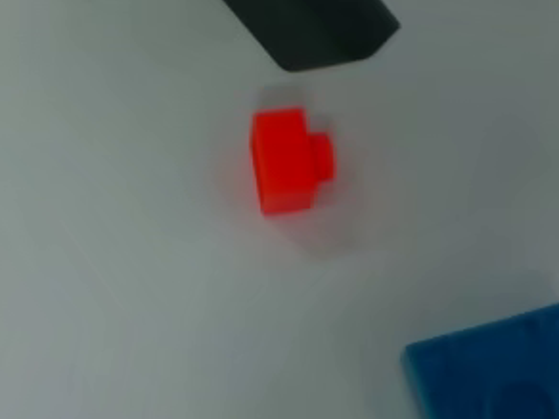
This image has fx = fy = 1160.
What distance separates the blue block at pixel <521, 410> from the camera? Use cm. 19.8cm, roughly.
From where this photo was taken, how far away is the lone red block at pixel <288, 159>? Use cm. About 20.7cm.
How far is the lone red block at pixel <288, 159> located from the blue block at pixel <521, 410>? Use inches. It's about 2.3in.
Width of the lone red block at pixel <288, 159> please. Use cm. That'd be about 1.5cm.
